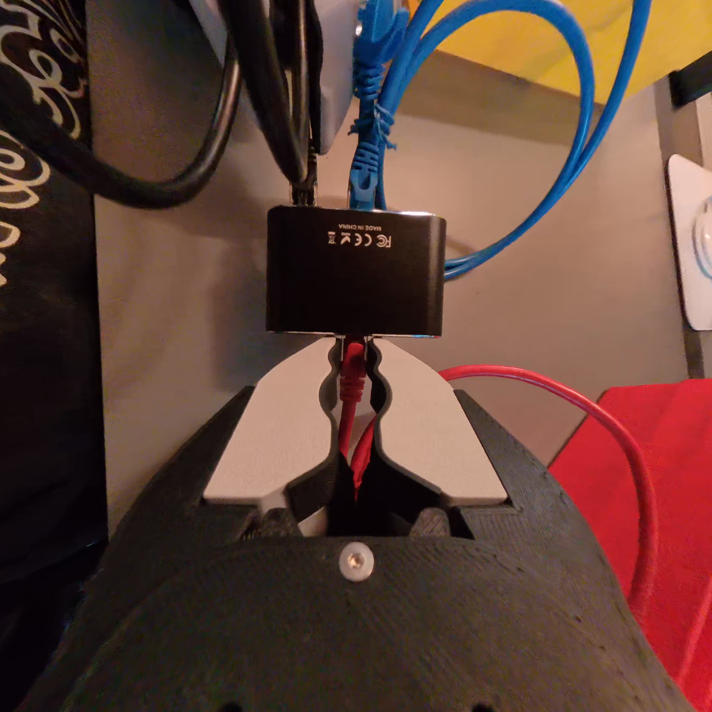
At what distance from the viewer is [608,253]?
0.307 metres

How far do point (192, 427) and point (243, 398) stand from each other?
0.237 feet

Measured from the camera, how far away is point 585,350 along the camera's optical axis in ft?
0.913

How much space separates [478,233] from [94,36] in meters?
0.240

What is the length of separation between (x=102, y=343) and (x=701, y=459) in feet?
1.063

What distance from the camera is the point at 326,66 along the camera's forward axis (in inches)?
4.29

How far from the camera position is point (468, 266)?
8.27 inches

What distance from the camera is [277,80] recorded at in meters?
0.067

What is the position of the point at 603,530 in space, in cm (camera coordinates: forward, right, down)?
(17.4, 14.4, 10.2)

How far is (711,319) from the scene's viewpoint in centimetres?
39.1

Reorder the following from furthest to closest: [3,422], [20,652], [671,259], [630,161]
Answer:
[671,259], [630,161], [20,652], [3,422]

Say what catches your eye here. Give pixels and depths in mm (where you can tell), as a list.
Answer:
- red cord (601, 416)
- red plug (351, 372): 131 mm

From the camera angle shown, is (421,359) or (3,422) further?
(421,359)

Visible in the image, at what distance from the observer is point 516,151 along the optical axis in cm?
25.6

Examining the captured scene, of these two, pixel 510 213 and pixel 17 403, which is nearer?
pixel 17 403

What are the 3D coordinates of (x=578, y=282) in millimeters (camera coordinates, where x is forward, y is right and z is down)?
(282, 210, -70)

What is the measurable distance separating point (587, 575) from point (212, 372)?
5.89 inches

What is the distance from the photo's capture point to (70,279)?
0.125 m
